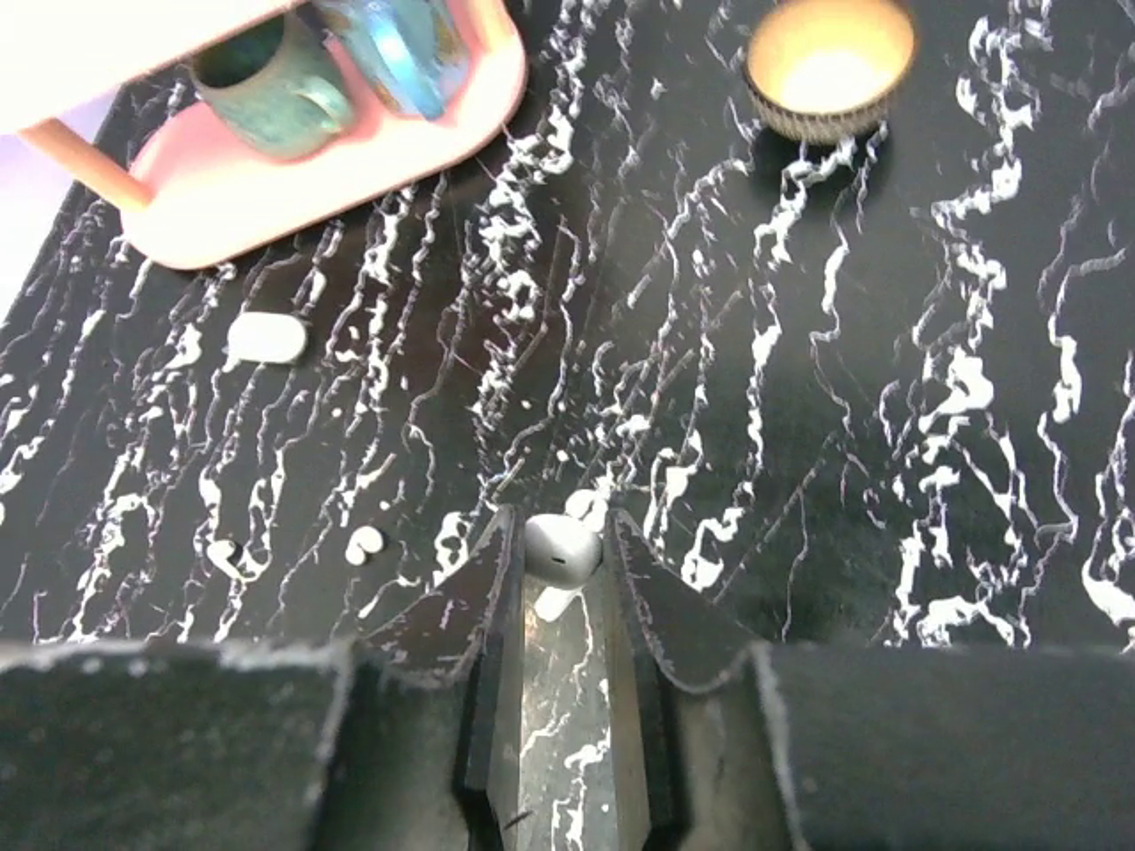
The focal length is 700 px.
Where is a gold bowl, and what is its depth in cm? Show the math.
Location: (829, 61)
Edge pixels: (747, 71), (908, 71)
Span in pixels = 908 - 747 = 161 px
Real span ≈ 10.1 cm
Distance from the camera = focal length * real span / span in pixels = 700 * 10.1 / 161 = 43.9 cm
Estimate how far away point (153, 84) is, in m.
0.734
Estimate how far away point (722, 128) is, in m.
0.528
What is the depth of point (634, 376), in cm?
48.3
